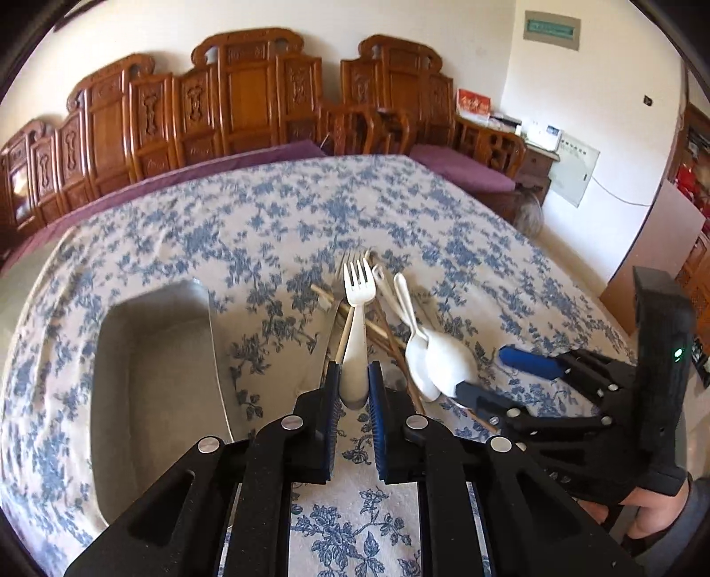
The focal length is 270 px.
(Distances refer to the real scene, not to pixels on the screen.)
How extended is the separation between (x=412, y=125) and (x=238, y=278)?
76.0cm

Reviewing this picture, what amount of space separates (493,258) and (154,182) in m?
1.214

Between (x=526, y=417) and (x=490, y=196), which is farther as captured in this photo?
(x=490, y=196)

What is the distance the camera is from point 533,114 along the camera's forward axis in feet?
3.933

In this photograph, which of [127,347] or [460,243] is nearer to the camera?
[127,347]

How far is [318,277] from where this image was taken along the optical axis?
1.036ft

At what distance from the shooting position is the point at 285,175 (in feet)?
1.766

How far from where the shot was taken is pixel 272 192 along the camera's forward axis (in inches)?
18.66

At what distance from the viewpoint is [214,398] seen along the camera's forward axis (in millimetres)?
200

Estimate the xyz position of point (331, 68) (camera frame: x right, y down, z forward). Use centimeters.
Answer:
(-11.3, -114.9, 97.5)

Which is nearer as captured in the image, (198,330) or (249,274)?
(198,330)

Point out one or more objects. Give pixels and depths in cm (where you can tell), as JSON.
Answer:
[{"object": "white plastic fork", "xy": [356, 329]}, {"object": "grey tray", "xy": [151, 382], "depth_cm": 19.7}]

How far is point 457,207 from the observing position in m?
0.495

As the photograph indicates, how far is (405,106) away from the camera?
3.866ft

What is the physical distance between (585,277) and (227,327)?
190.5 cm

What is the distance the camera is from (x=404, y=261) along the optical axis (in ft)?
1.150

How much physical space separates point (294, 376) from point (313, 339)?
0.138ft

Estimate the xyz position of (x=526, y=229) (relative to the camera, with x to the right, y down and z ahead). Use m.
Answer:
(1.126, -0.474, 1.489)
